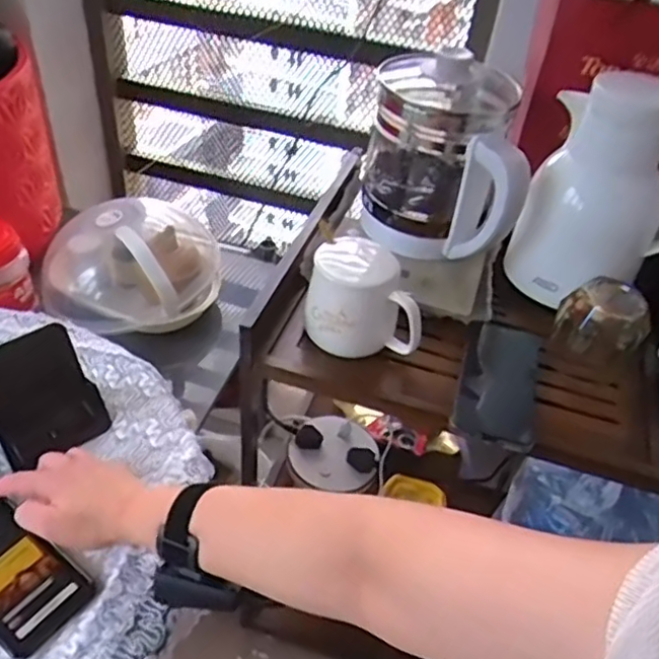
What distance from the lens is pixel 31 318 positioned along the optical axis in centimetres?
78.7

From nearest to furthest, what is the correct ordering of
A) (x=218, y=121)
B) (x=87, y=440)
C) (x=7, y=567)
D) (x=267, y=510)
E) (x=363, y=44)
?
(x=267, y=510), (x=7, y=567), (x=87, y=440), (x=363, y=44), (x=218, y=121)

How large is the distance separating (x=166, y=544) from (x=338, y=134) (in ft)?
2.835

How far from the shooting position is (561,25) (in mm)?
730

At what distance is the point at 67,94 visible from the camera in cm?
113.6

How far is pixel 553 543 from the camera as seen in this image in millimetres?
340

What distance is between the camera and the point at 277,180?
1267mm

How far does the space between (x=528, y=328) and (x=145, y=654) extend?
518 millimetres

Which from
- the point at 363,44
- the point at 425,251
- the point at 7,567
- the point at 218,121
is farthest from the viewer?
the point at 218,121

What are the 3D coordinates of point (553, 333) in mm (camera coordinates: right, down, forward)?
(256, 4, 733)

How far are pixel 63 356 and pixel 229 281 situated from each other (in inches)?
35.03

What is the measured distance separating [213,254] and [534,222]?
495 mm

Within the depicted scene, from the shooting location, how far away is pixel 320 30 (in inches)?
41.25

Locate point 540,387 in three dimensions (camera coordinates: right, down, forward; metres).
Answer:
(0.224, 0.062, 0.680)

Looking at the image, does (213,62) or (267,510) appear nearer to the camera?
(267,510)

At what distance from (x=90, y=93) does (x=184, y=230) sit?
0.410 meters

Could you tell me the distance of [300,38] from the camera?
3.436 ft

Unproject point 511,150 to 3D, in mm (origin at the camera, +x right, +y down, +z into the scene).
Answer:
(188, -185, 664)

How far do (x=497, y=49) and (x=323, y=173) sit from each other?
0.381m

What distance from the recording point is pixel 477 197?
0.706 meters

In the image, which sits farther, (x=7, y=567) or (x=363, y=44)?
(x=363, y=44)

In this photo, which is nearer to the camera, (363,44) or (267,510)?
(267,510)

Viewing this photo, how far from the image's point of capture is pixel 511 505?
3.358ft
